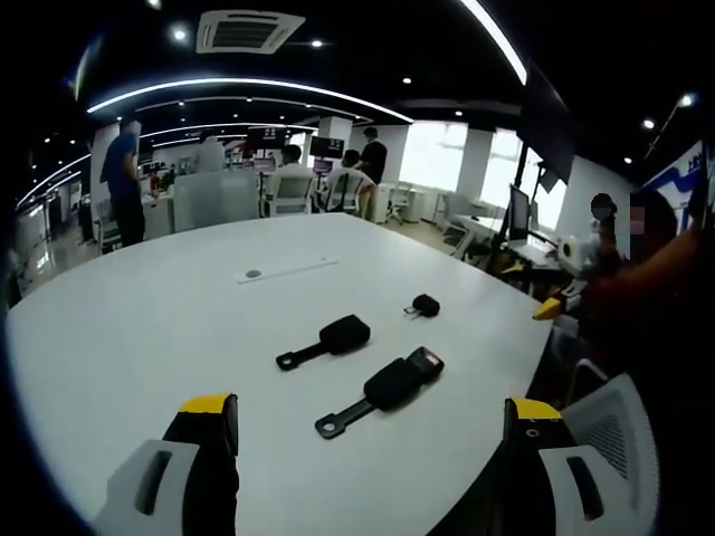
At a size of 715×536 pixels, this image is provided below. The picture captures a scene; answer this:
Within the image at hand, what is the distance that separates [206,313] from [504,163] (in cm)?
517.3

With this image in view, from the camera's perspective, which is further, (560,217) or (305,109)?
(305,109)

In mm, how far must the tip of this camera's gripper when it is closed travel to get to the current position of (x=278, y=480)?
181

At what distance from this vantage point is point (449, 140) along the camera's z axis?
440.1 cm

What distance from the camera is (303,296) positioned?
48.0 cm

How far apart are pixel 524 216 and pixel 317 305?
37.97 inches

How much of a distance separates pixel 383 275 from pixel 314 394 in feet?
1.319

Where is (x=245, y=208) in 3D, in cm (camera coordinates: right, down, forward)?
(-60.0, -37.7, 100.1)

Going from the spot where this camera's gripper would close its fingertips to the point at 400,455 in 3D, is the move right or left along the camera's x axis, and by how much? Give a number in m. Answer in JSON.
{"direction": "right", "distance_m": 0.033}

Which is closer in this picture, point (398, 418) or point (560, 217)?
point (398, 418)

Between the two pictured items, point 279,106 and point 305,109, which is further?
point 305,109

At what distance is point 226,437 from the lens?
6.3 centimetres

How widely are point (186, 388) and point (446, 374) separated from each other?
15.42 inches

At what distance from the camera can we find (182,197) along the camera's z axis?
781 mm

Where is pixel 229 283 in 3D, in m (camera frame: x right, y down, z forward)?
(-0.319, -0.006, 0.479)

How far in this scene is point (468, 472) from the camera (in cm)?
19.7

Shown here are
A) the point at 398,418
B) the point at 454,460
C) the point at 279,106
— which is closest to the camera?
the point at 454,460

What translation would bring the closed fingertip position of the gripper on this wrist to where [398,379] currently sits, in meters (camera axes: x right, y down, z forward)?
(0.035, 0.064, 0.175)

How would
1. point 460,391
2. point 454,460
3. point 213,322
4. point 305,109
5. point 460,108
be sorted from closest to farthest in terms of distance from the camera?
1. point 454,460
2. point 460,391
3. point 213,322
4. point 460,108
5. point 305,109

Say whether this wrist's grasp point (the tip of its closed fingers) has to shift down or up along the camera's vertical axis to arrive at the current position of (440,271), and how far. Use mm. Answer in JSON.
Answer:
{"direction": "up", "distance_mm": 100}

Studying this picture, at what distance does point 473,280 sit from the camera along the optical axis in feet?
2.262

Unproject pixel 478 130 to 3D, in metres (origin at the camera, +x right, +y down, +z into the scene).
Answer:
(2.351, -3.316, 3.853)

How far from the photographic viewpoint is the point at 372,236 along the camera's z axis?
3.051 feet

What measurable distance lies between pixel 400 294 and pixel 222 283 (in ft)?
1.374

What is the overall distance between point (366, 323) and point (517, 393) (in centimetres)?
30.4

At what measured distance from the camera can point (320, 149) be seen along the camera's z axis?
3.387 meters

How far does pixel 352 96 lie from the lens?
3.847 meters
